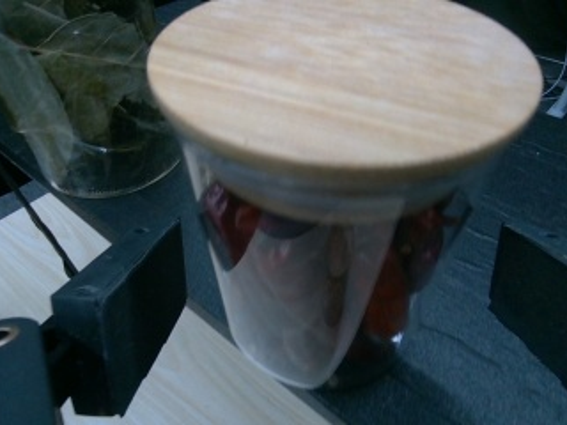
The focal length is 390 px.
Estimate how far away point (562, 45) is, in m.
1.743
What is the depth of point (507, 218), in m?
0.158
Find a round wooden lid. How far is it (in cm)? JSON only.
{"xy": [357, 94], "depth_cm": 5.7}
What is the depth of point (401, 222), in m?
0.068
